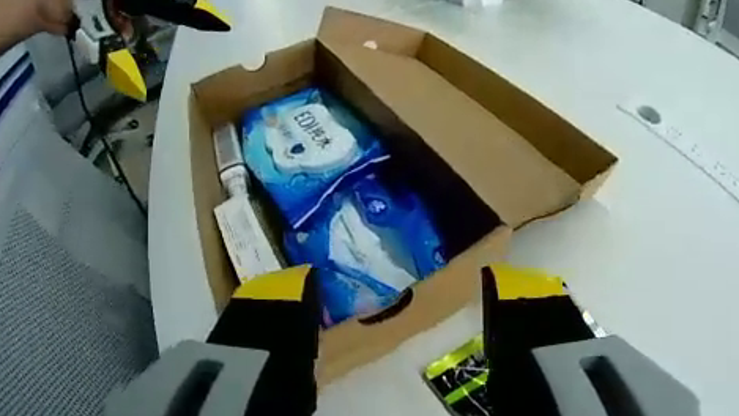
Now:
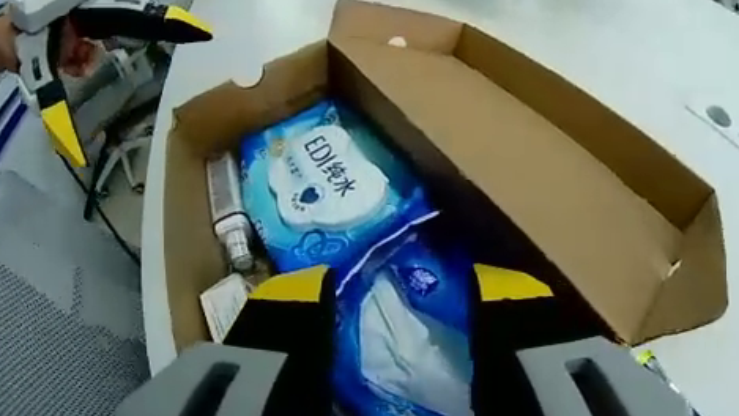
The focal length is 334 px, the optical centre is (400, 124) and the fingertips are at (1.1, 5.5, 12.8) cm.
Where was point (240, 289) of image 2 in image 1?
[246, 203]
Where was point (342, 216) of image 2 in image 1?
[322, 161]
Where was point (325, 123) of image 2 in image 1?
[310, 103]
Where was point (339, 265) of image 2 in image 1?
[317, 194]
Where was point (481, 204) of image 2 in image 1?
[426, 155]
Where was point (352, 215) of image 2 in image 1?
[329, 160]
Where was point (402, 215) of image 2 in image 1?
[364, 157]
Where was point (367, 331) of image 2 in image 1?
[335, 237]
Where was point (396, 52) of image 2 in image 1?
[369, 52]
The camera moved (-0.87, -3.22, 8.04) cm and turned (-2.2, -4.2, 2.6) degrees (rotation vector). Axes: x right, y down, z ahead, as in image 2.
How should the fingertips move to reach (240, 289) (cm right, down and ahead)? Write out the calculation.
Match in image 1: (246, 203)
Lens distortion: too large to triangulate
Estimated depth: about 14.1 cm
Right of the camera: about -8.2 cm
Down from the camera: about 8.4 cm
Offset = (right, down, depth) - fingertips = (-8.2, 8.4, 14.1) - (1.1, 5.5, 12.8) = (-9.3, 2.9, 1.3) cm
Between the fingers? no
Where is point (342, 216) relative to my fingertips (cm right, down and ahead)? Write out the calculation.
Match in image 1: (322, 161)
Lens distortion: small
Without the rotation = (322, 161) rotated by (2.2, 4.2, -2.6) degrees = (349, 151)
Disparity in y = 151 - 216 = -65 px
Pixels from centre = 151 - 124 = 27 px
Depth = (focal length * move down - pixels from centre * move ahead) / disparity = (334 * (-3.22) - 27 * 8.04) / (-65) = (-1075.48 - 217.08) / (-65) = -1292.56 / (-65) = 19.9 cm
Right of the camera: about -3.6 cm
Down from the camera: about 5.7 cm
Offset = (right, down, depth) - fingertips = (-3.6, 5.7, 19.9) - (1.1, 5.5, 12.8) = (-4.7, 0.2, 7.1) cm
Between the fingers? no
